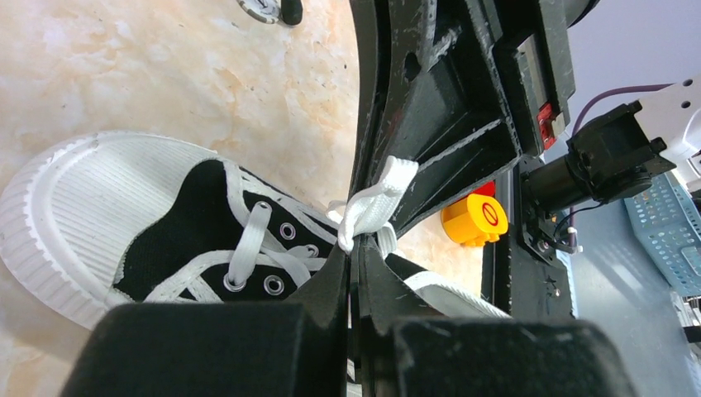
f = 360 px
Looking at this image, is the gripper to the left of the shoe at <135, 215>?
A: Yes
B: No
B
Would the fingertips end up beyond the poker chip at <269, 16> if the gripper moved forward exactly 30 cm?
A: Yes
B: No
A
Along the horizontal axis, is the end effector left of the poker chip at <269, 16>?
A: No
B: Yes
A
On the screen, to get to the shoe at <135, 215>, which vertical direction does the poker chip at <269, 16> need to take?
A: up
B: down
B
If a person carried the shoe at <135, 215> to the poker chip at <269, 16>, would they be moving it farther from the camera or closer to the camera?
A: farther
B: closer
A
